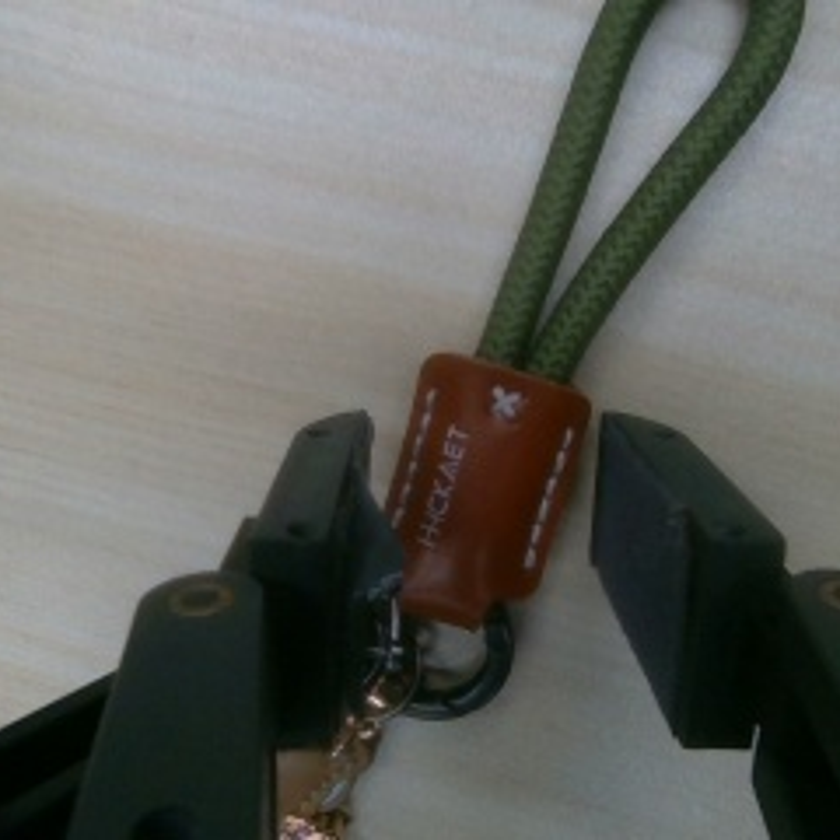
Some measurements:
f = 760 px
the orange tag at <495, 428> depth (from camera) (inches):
4
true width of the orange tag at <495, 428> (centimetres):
2
